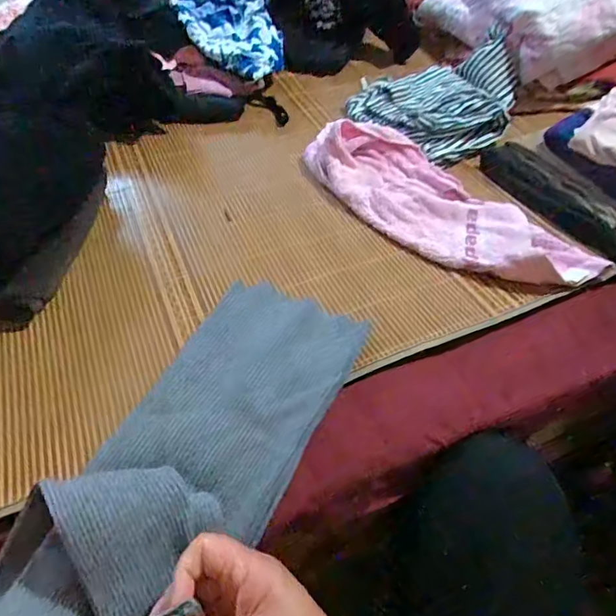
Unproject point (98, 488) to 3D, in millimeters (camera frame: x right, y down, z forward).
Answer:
(-161, 138, 362)

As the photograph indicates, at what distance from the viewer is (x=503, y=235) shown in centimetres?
65.1

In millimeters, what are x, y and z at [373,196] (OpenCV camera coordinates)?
(97, -164, 697)

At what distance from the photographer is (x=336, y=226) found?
0.675 meters

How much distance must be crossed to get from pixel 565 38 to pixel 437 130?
324 mm

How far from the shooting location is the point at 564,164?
680 mm

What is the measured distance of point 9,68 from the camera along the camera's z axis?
720mm

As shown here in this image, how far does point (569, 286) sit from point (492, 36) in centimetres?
59.8

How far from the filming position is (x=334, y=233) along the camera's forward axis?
0.667 m

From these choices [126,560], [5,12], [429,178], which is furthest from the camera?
[5,12]

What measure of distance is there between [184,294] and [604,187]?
58.1 cm

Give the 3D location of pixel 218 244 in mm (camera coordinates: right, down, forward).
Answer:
(-123, -88, 643)

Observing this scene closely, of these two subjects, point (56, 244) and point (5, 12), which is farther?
point (5, 12)

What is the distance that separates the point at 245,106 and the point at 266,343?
0.560m

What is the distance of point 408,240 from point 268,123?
15.19 inches

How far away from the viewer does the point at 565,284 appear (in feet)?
1.895

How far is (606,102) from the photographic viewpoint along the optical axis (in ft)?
2.284

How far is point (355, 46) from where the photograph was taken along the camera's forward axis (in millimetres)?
1028

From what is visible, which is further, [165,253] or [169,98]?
[169,98]

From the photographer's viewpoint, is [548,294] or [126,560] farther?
[548,294]

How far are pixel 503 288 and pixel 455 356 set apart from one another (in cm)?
11.8

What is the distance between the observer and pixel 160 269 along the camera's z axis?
0.600 metres

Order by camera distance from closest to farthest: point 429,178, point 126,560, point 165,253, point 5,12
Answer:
1. point 126,560
2. point 165,253
3. point 429,178
4. point 5,12
